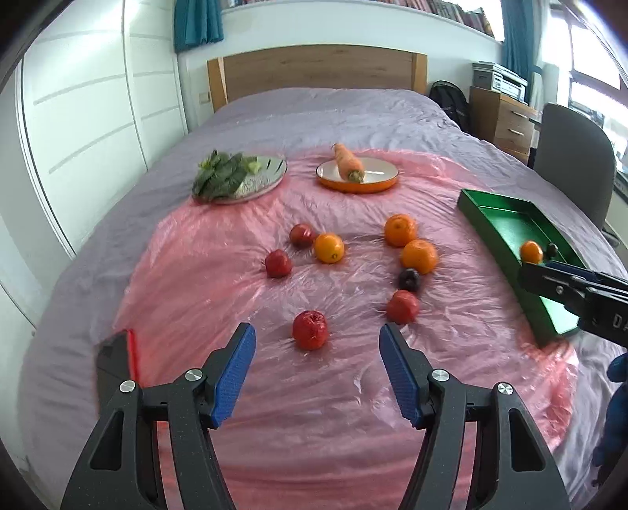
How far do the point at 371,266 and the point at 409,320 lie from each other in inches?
3.40

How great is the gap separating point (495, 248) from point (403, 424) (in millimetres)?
274

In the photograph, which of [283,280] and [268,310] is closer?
[268,310]

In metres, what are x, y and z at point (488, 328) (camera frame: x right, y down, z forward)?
(0.186, 0.068, 0.203)

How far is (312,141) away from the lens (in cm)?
63.9

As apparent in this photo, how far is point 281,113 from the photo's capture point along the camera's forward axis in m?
1.048

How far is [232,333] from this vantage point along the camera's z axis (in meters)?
0.219

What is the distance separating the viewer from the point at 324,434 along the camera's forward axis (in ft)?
0.504

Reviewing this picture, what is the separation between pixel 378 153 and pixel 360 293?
1.352 ft

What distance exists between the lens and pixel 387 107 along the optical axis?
1.055 m

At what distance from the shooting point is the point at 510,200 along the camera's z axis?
14.27 inches

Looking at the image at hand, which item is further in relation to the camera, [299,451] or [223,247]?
[223,247]

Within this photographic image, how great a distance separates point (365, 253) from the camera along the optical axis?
305mm

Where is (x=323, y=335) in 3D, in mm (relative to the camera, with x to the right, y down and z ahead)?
(7, 63, 207)

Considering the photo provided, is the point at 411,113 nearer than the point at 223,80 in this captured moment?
Yes

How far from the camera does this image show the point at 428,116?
103.6 centimetres

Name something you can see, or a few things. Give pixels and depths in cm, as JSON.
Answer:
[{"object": "pink plastic sheet", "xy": [243, 283], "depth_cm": 26.6}]

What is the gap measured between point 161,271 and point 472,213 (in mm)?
477
